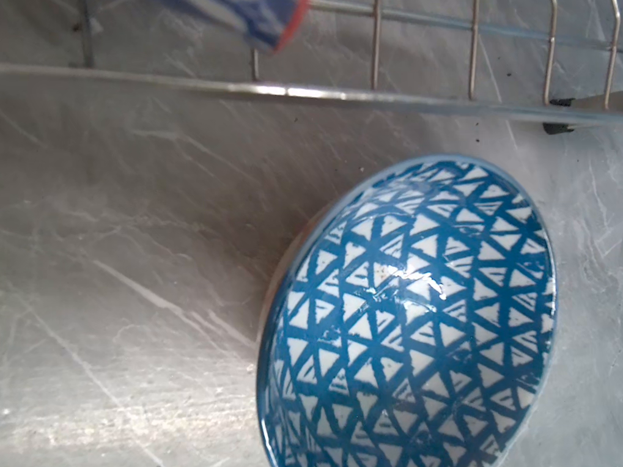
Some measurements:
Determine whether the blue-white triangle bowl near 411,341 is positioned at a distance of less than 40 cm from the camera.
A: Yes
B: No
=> A
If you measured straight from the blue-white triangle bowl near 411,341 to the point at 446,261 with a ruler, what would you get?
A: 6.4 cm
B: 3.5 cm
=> B
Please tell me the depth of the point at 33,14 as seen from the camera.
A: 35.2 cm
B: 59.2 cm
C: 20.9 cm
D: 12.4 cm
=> D
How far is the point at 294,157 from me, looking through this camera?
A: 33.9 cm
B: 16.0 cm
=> B
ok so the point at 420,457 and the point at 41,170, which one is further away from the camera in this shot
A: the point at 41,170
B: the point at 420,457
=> B
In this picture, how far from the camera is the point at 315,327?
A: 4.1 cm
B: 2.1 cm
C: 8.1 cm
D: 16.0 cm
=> D
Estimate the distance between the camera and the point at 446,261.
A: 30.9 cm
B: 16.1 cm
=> B
